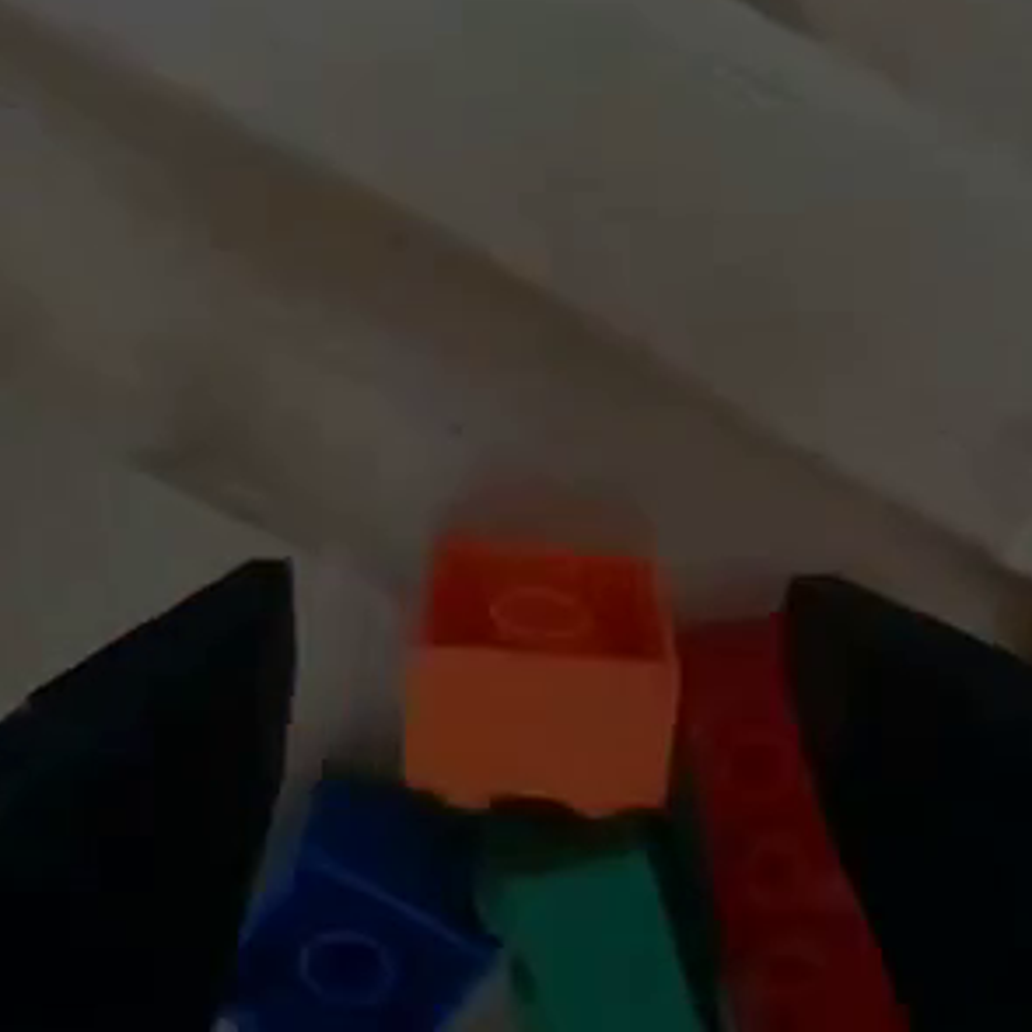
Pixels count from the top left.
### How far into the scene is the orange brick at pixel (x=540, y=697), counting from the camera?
It's about 0.132 m away.

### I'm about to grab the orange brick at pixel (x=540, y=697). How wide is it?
It measures about 0.031 m.

